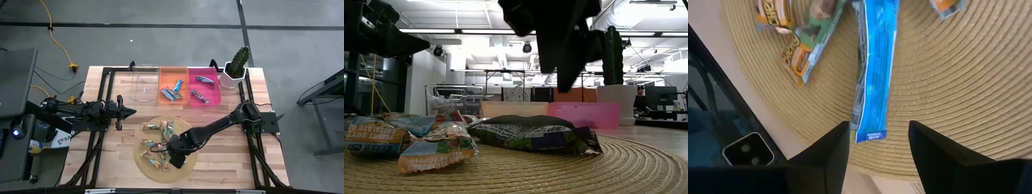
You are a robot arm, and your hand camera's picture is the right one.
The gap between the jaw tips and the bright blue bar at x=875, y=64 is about 2.1in.
